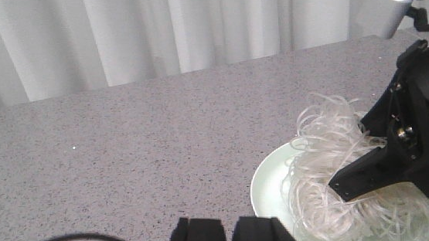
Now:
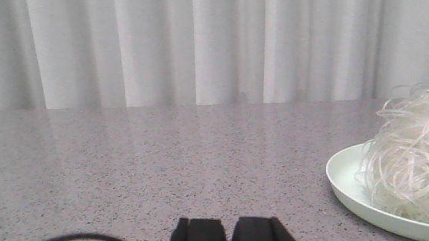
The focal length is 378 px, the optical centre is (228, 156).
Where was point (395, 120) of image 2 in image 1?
[309, 147]
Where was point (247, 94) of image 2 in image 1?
[164, 60]
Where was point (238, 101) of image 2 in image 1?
[155, 69]
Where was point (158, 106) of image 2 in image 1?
[67, 90]
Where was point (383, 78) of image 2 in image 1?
[302, 23]
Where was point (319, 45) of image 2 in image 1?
out of view
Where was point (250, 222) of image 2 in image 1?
on the gripper
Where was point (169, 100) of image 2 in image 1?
[78, 80]
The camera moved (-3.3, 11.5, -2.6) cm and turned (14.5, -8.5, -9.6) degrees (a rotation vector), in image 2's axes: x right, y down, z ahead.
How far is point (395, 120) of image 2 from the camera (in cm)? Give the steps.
Match in image 1: (309, 147)
Lens distortion: small
With the camera's turn undone = (309, 147) rotated by (-14.5, 8.5, 9.6) degrees = (366, 266)
Parallax in y = 266 - 120 = 146 px
Pixels from centre = 266 - 156 = 110 px
Depth = (focal length * move down - pixels from centre * move ahead) / parallax = (378 * 11.5 - 110 * (-2.6)) / 146 = (4347 - (-286)) / 146 = 4633 / 146 = 31.7 cm
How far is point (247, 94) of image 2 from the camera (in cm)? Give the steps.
Match in image 1: (164, 60)
Lens distortion: small
With the camera's turn undone = (164, 60) rotated by (-14.5, 8.5, 9.6) degrees = (230, 154)
Parallax in y = 154 - 94 = 60 px
Pixels from centre = 154 - 156 = -2 px
Depth = (focal length * move down - pixels from centre * move ahead) / parallax = (378 * 11.5 - (-2) * (-2.6)) / 60 = (4347 - 5.2) / 60 = 4341.8 / 60 = 72.4 cm
